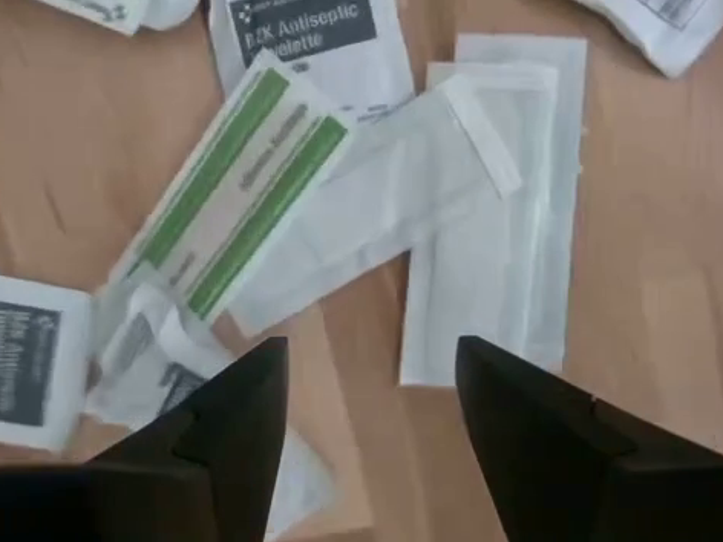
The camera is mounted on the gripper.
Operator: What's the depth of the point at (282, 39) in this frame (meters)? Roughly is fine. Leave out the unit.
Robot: 0.14
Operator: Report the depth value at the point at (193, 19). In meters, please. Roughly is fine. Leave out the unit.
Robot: 0.14
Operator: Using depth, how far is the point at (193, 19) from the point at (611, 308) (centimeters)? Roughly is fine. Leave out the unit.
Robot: 14
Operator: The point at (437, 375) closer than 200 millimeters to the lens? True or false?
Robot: true
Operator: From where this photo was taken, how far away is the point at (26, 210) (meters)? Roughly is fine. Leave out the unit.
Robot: 0.14
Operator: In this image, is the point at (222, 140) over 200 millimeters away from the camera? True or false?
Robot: false
